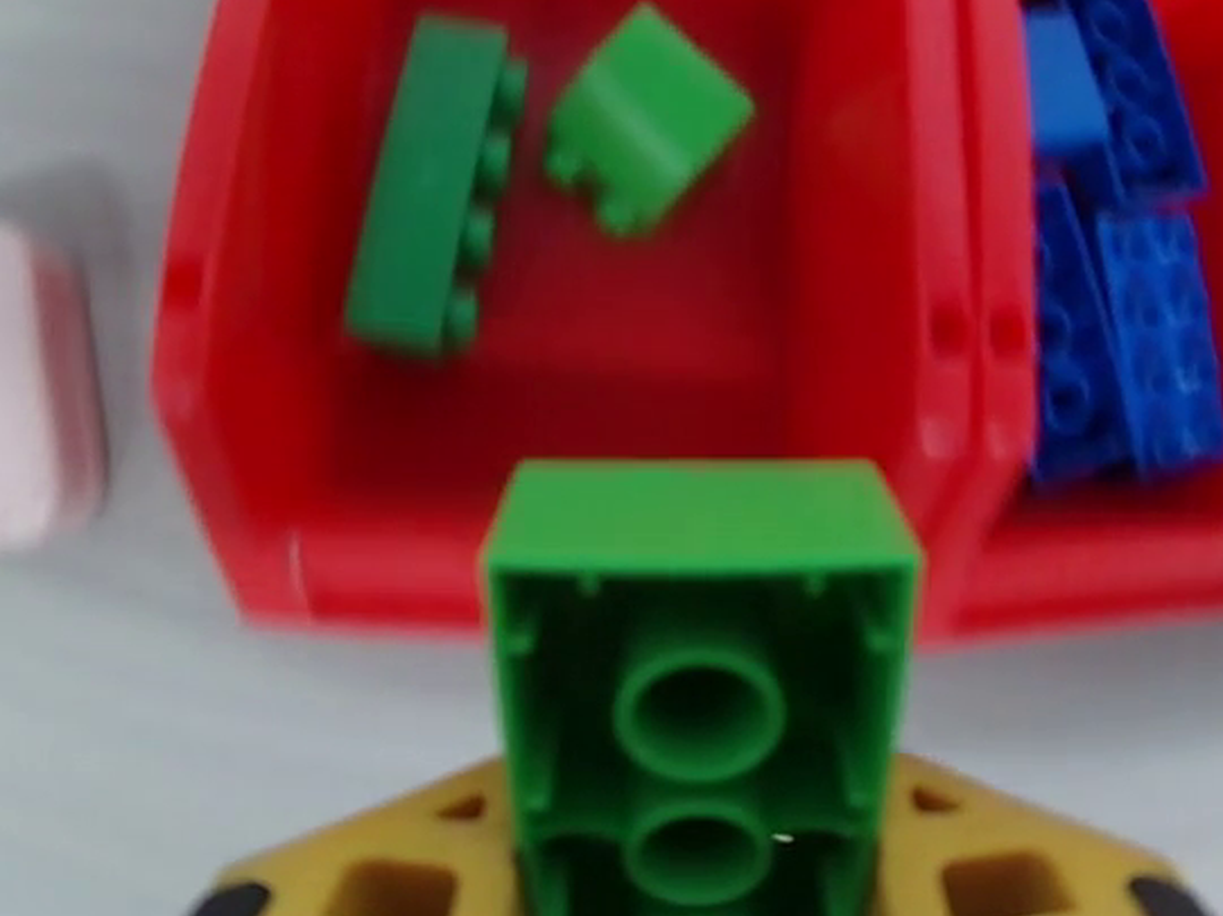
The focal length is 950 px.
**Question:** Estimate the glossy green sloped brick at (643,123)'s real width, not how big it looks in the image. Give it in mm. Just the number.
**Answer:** 32

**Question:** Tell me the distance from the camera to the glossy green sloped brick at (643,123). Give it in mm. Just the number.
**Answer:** 185

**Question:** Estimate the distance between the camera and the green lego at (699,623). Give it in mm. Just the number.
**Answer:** 68

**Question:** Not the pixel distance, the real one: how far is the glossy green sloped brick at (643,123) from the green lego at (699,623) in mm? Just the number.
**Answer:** 133

